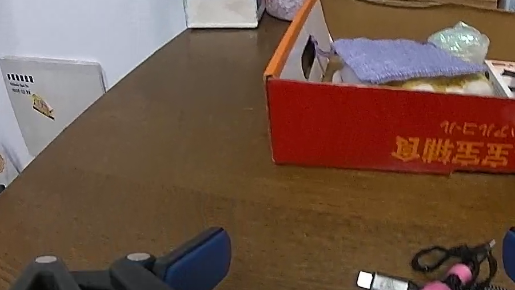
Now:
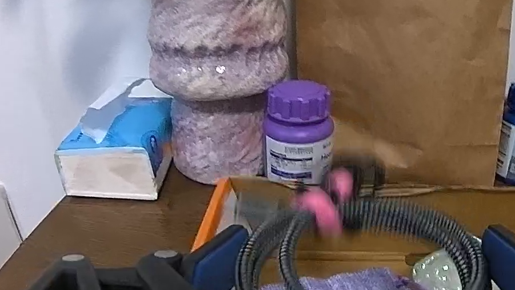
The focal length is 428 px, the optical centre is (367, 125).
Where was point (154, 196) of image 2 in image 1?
[255, 24]
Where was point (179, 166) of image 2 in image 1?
[271, 11]
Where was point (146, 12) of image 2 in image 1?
out of view
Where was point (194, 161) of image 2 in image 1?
[284, 4]
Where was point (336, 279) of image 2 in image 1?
[380, 40]
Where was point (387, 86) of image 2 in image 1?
out of view
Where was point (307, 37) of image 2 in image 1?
out of view
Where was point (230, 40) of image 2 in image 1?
out of view
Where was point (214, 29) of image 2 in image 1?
out of view
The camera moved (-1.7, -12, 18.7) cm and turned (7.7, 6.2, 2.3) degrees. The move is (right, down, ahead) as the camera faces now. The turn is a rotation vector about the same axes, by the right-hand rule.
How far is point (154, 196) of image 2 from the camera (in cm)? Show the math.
Match in image 1: (255, 24)
Lens distortion: too large to triangulate
Estimated depth: about 35.5 cm
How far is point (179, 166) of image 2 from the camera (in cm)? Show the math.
Match in image 1: (271, 11)
Lens distortion: too large to triangulate
Estimated depth: about 39.5 cm
